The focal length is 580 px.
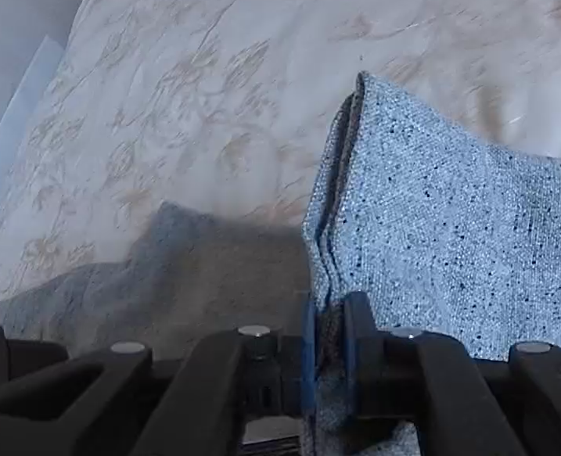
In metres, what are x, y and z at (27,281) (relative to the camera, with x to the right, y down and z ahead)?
(-0.322, 0.073, 0.693)

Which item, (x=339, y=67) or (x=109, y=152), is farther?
(x=109, y=152)

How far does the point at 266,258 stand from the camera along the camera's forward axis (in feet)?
1.47

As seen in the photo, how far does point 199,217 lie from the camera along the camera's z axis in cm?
52.0

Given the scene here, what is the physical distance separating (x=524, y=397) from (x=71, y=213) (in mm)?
680

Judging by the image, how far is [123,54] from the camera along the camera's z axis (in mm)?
809

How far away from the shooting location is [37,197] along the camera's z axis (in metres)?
0.78

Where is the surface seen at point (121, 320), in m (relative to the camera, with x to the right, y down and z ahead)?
(-0.145, 0.085, 0.513)

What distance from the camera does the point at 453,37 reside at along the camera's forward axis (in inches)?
16.91

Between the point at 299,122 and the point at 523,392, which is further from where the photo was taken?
the point at 299,122

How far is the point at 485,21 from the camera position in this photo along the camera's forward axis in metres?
0.42

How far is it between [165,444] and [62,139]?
0.81 metres

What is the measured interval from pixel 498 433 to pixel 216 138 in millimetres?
521

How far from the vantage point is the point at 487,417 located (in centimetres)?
6.9

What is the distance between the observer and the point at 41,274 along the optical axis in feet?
2.22

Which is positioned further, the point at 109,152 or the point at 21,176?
the point at 21,176

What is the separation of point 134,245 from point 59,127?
37.4 cm

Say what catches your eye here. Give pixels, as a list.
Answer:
- pants [534,244]
